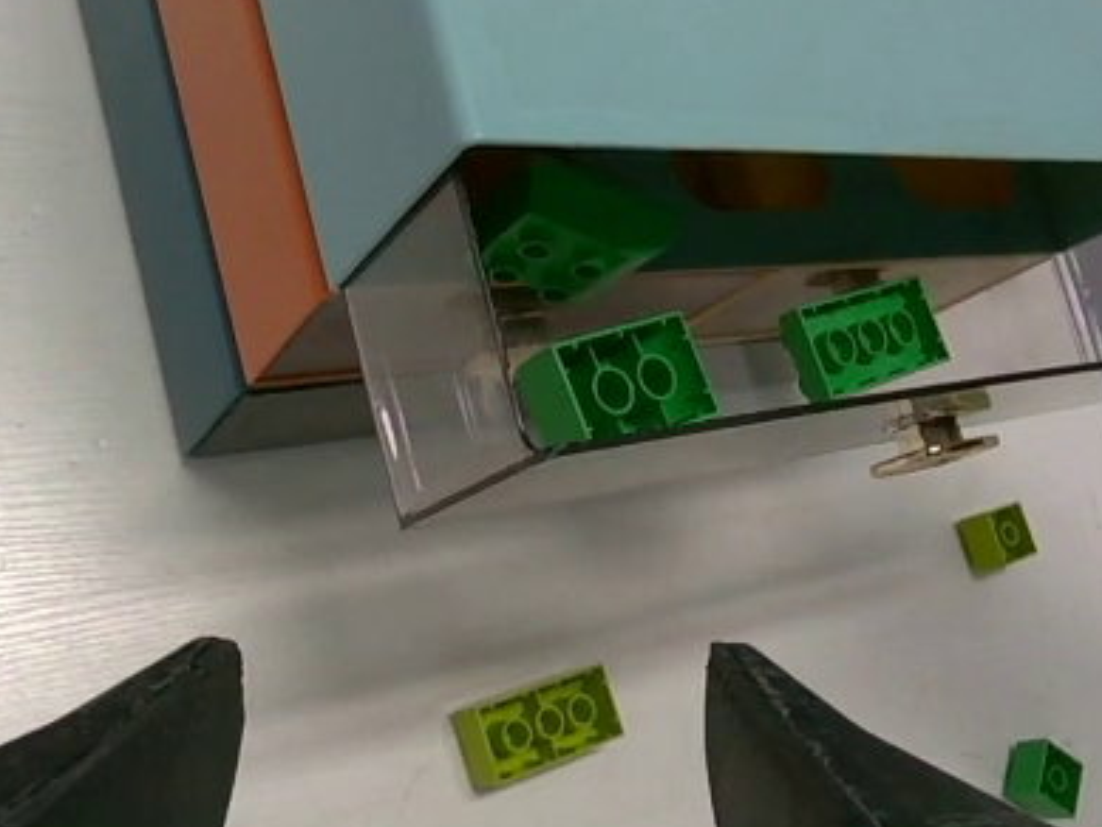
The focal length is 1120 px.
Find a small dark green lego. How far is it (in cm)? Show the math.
Pixel: (1043, 783)
Edges: (1007, 770), (1079, 785)
Size in the image = √((1079 - 1007)² + (785 - 770)²) = 74 px
Physical size ≈ 3.8 cm
Depth = focal length × physical size / size in the image = 1120 × 3.8 / 74 = 57.5 cm
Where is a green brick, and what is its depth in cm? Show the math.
Pixel: (559, 720)
Edges: (525, 688), (552, 766)
Size in the image = √((552 - 525)² + (766 - 688)²) = 83 px
Physical size ≈ 3.3 cm
Depth = focal length × physical size / size in the image = 1120 × 3.3 / 83 = 44.5 cm
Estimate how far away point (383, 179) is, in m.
0.252
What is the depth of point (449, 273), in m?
0.238
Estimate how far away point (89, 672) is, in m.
0.387
